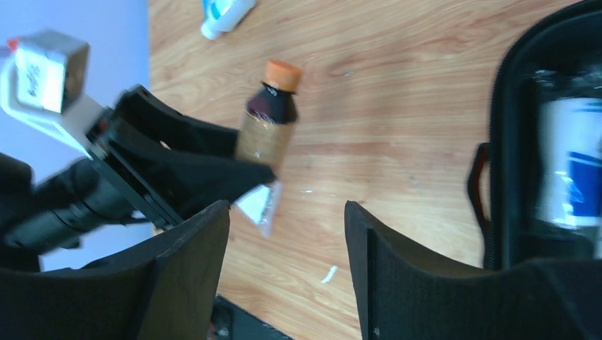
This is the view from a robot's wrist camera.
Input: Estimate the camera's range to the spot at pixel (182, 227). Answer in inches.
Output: 4.3 in
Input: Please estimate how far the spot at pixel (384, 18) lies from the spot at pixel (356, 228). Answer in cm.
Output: 27.3 cm
